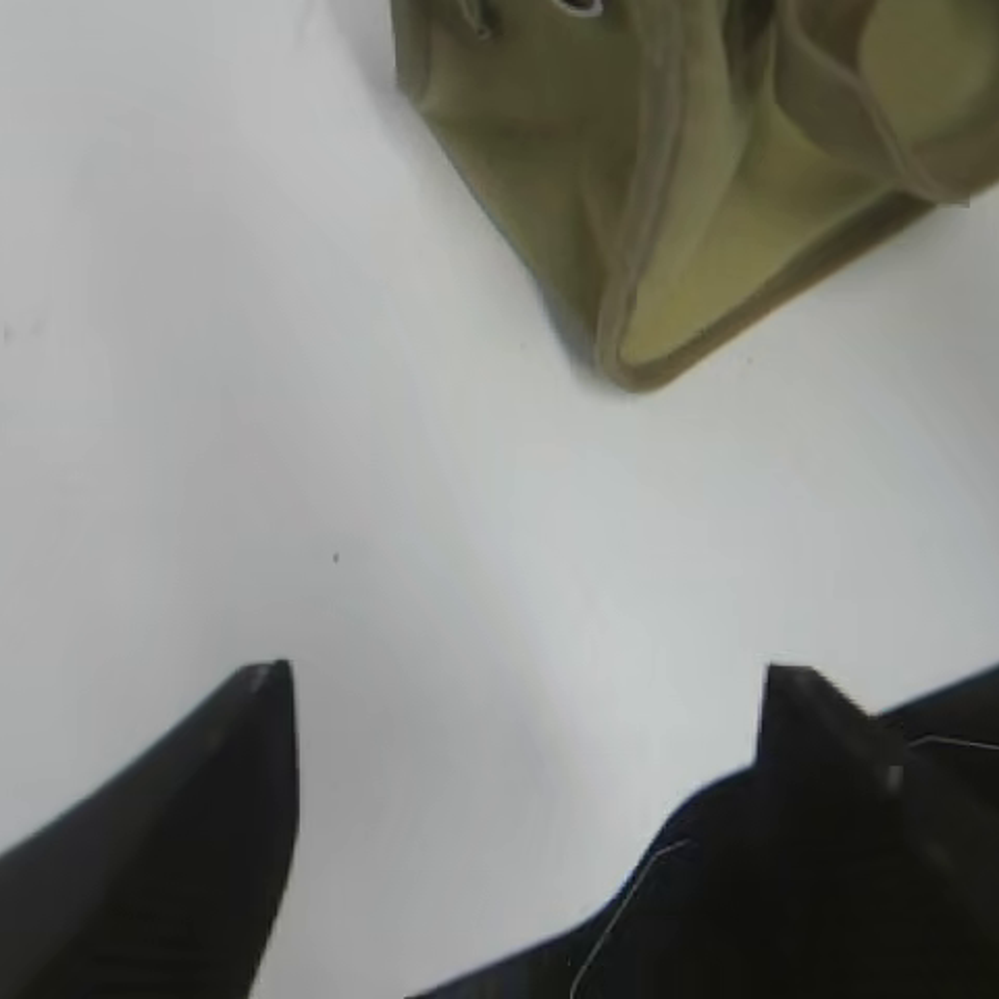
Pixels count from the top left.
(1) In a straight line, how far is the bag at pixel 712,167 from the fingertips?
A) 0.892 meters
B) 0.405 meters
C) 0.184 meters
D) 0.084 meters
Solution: C
